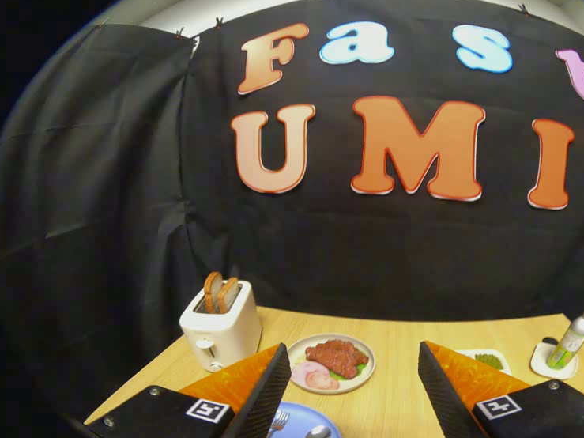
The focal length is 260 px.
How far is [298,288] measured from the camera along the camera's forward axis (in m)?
0.869

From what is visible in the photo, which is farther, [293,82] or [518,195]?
[293,82]

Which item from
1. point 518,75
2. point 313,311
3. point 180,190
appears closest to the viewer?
point 518,75

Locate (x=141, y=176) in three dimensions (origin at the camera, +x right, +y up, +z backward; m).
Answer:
(-0.572, 0.188, -0.839)

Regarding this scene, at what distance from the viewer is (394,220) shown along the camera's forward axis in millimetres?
670

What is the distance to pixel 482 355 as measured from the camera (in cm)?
38.2

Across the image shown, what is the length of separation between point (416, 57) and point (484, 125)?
30.0 centimetres

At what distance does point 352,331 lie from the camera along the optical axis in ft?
2.007

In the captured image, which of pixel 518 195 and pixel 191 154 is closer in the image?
pixel 518 195

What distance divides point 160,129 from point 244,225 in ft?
1.808

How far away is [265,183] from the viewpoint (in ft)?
2.707

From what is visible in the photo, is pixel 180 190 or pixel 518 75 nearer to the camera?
pixel 518 75

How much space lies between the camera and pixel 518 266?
52.7cm

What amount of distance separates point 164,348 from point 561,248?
1534 mm

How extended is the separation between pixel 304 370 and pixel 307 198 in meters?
0.535

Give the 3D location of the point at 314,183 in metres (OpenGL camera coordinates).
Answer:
(0.062, 0.118, -0.752)

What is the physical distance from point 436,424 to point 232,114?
3.599ft

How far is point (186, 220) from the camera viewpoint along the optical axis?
94.6 centimetres

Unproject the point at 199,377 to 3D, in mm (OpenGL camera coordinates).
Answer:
(-239, -392, -455)

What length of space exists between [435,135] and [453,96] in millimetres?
147

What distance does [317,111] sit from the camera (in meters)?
0.696

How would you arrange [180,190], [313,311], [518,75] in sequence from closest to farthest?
1. [518,75]
2. [313,311]
3. [180,190]

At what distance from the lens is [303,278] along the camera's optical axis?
0.847m
